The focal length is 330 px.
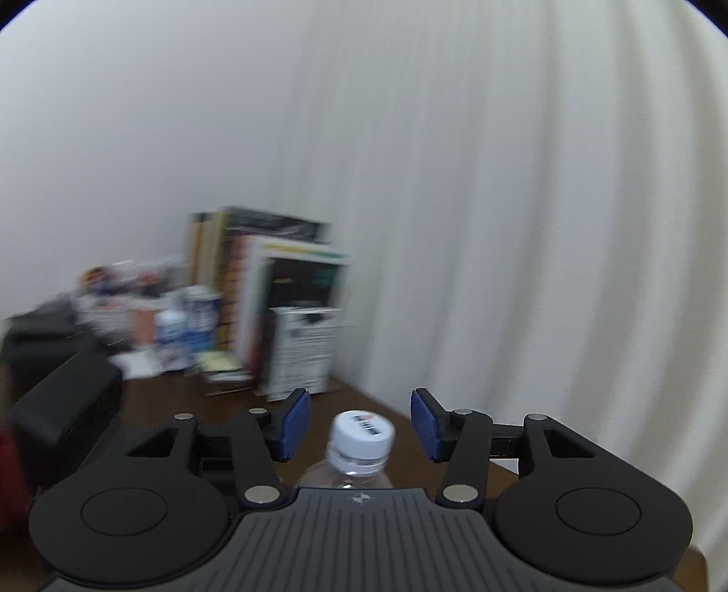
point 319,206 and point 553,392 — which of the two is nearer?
point 553,392

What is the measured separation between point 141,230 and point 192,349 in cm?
36.5

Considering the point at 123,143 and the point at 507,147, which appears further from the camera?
the point at 123,143

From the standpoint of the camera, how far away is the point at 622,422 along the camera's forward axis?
347mm

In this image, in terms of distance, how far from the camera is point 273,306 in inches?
20.68

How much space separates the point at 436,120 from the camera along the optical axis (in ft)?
1.79

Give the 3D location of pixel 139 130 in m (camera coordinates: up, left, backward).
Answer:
(0.427, 0.525, -0.603)

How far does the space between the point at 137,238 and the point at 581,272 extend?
89.4 cm

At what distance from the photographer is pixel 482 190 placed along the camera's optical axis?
1.597 ft

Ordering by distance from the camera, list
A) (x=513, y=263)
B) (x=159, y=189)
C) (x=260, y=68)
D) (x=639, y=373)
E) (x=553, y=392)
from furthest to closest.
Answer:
(x=260, y=68)
(x=159, y=189)
(x=513, y=263)
(x=553, y=392)
(x=639, y=373)

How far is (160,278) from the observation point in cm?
55.6

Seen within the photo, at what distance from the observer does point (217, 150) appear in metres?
0.75

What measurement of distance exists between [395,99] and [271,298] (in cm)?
47.9

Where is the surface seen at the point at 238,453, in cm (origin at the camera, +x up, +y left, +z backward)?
(-3.3, 2.7, -6.9)

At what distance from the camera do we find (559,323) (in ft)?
1.36

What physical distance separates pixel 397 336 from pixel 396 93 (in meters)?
0.51

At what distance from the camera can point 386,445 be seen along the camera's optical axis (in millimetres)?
159
